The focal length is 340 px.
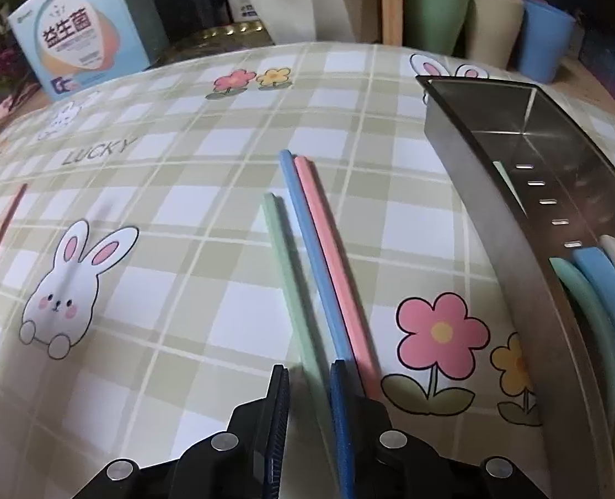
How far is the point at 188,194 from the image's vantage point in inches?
7.82

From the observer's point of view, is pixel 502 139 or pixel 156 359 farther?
pixel 502 139

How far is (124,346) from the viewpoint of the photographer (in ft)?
0.466

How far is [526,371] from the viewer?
0.377 feet

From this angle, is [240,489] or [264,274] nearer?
[240,489]

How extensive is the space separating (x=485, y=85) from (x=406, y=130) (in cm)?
6.6

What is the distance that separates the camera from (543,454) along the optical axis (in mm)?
93

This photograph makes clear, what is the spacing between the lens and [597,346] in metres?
0.101

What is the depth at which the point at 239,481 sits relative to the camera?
63 millimetres

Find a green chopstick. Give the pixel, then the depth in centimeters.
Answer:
(291,282), 15.1 centimeters

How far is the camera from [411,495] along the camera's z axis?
0.054 m

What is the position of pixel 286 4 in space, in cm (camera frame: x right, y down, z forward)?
(-2.1, -26.0, 28.9)

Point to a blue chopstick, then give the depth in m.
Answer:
(314, 260), 0.156 m

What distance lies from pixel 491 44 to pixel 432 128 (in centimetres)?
23.5

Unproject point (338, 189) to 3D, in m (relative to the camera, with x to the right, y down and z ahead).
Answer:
(0.017, -0.033, 0.185)

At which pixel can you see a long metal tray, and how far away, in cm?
[490, 217], 13.9 cm

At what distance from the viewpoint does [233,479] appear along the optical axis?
0.207 ft

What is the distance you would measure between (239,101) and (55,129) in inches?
10.80

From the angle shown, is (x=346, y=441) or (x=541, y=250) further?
(x=541, y=250)

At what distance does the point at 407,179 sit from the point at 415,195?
0.044 feet
